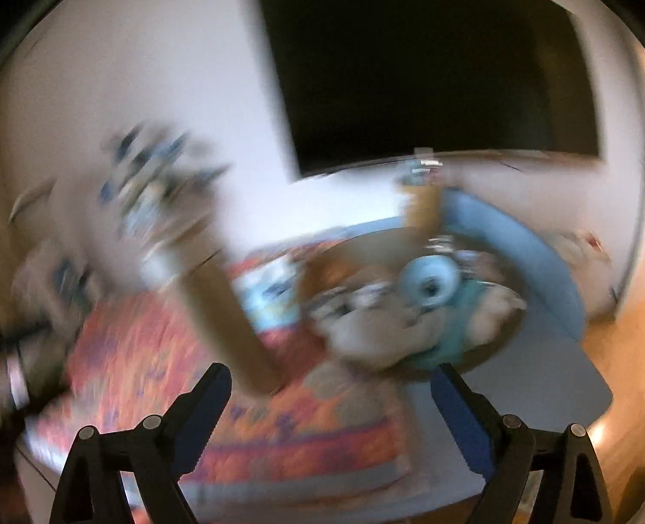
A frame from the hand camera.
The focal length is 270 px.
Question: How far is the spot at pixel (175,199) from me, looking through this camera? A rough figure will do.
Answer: 55 cm

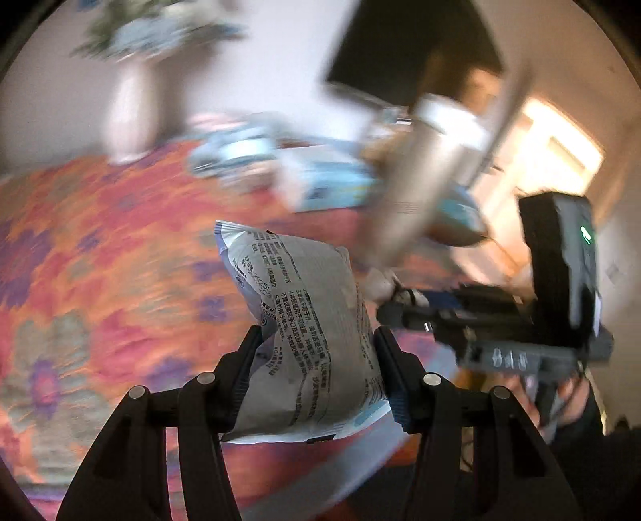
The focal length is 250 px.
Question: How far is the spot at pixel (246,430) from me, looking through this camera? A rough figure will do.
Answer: 7 cm

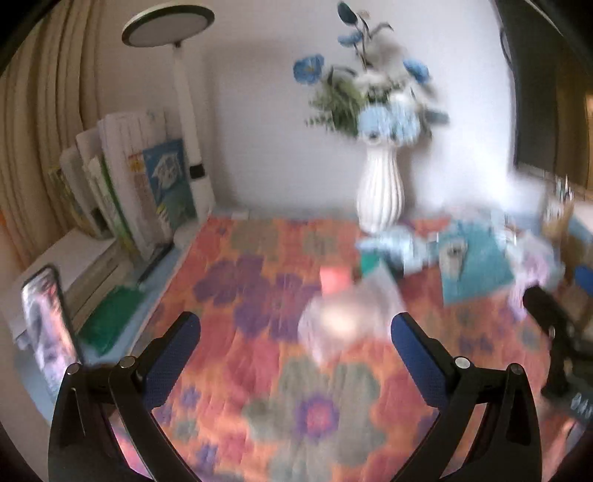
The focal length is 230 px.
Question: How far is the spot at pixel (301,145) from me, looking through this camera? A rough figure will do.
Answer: 44 cm

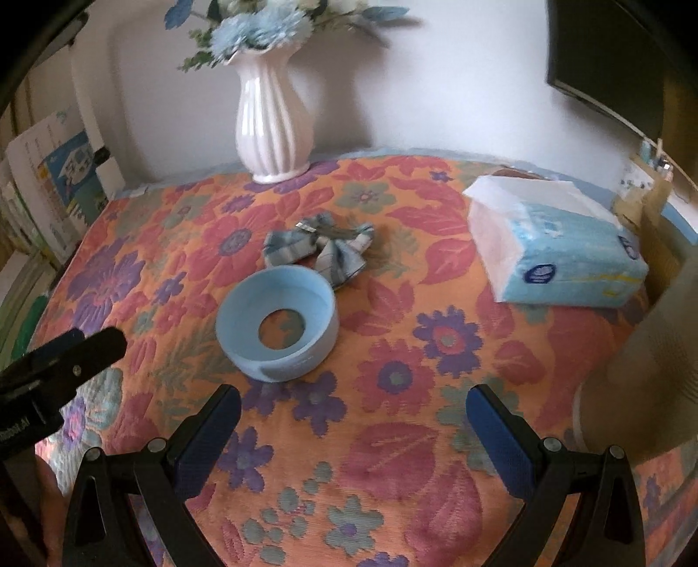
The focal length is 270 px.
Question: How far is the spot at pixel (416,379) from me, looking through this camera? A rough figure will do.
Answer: 13 cm

